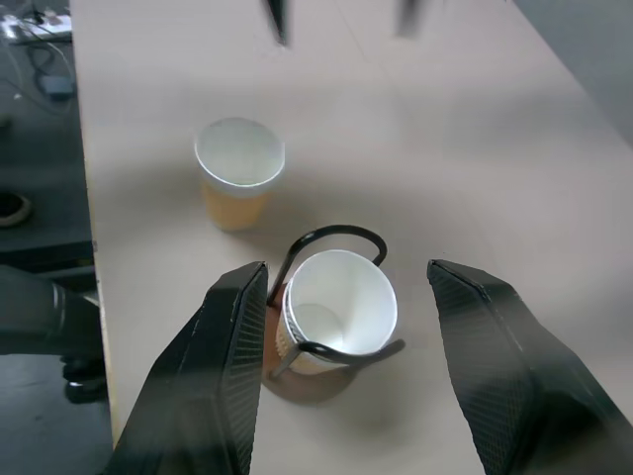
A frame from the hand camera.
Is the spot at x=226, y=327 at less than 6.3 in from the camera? yes
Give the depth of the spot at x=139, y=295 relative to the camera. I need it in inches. about 12.9 in
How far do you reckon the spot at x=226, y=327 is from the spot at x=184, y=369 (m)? about 0.010 m
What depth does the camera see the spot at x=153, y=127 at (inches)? about 16.1 in
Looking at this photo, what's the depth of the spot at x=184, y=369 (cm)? about 6.2 cm
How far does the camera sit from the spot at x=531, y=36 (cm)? about 73.9 cm
